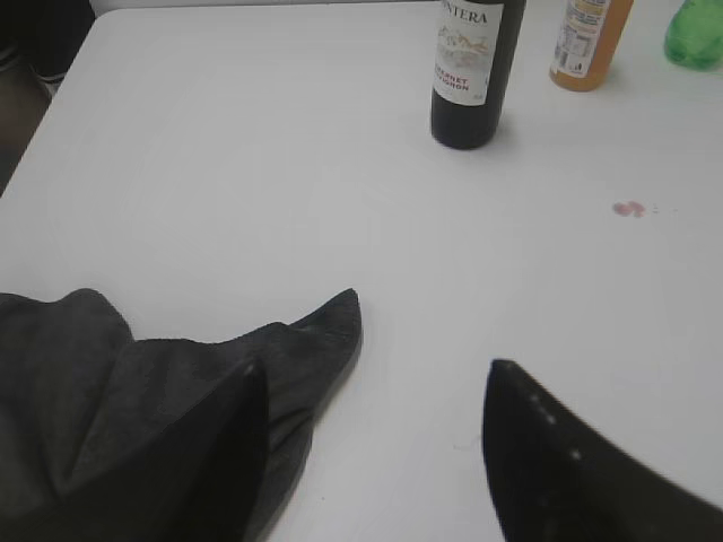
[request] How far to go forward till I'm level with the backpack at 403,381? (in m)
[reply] This photo doesn't show any backpack.
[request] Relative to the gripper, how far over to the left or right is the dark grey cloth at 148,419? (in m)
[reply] About 0.12 m to the left.
